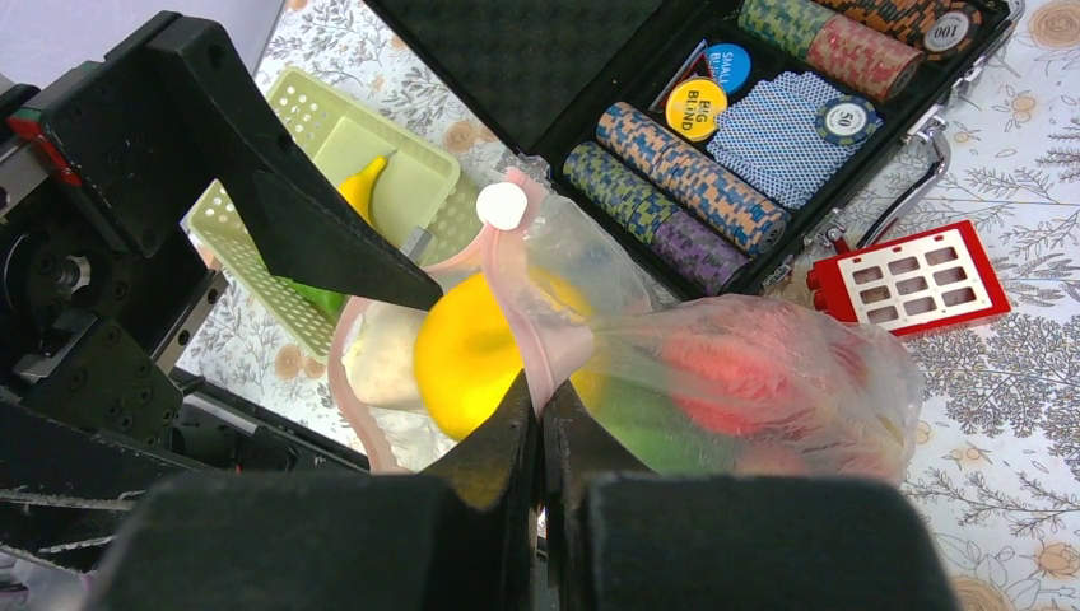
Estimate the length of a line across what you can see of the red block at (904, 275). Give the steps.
Real size: about 6.1 cm
Edge pixels: (895, 240), (920, 330)
Apparent size = sqrt((920 - 895)^2 + (330 - 240)^2) = 93 px
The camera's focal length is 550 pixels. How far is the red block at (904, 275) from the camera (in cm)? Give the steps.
Distance = focal length * real size / apparent size = 550 * 6.1 / 93 = 36.1 cm
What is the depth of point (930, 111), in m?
0.371
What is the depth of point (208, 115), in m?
0.168
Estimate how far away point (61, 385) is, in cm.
14.8
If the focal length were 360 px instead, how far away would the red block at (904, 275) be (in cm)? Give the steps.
Distance = focal length * real size / apparent size = 360 * 6.1 / 93 = 23.6 cm
